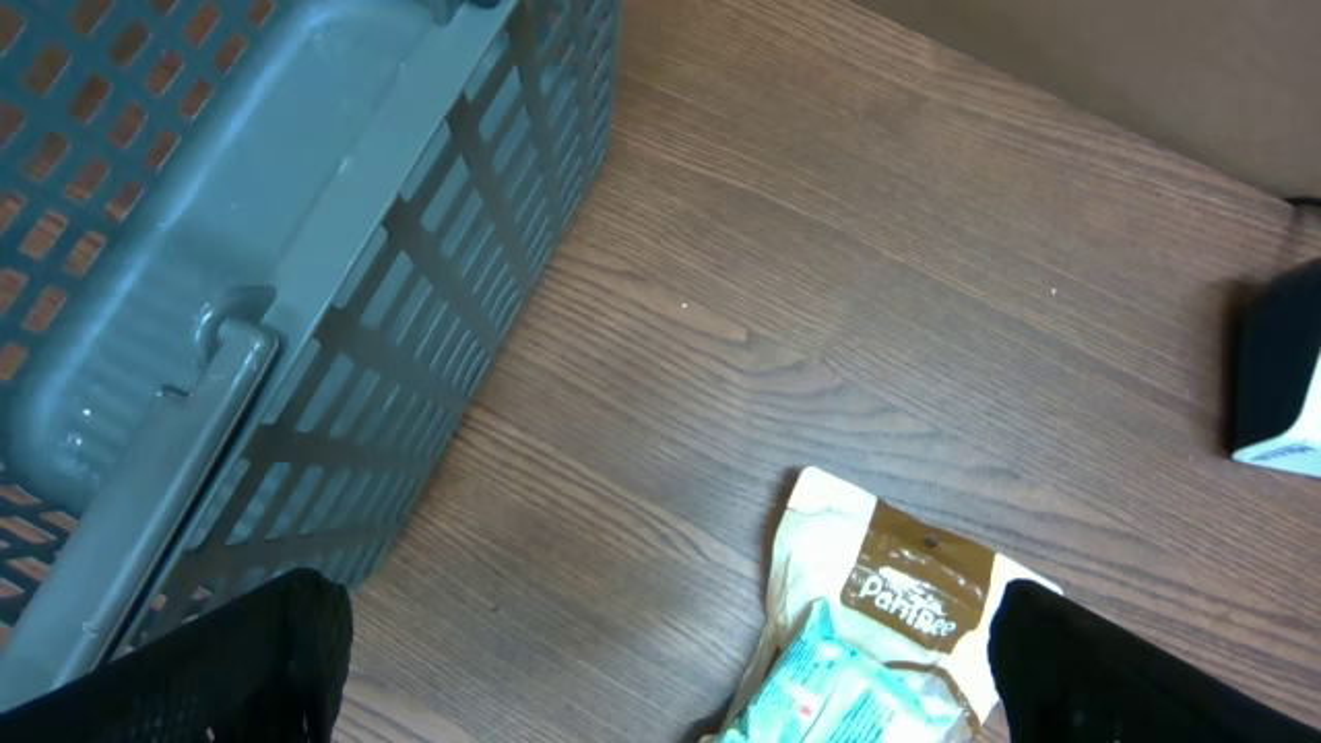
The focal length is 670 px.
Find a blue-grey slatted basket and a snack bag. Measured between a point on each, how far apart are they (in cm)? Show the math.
Blue-grey slatted basket: at (300, 166), depth ~ 42.0 cm
Snack bag: at (888, 587), depth ~ 35.1 cm
Gap across the image ~ 42.4 cm
Depth gap = 42.0 - 35.1 = 6.9 cm
Distance = sqrt(gap across the image**2 + depth gap**2) = sqrt(42.4**2 + 6.9**2) = 43.0 cm
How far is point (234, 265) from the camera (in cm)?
40.6
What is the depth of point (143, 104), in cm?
36.9
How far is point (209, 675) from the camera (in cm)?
7.1
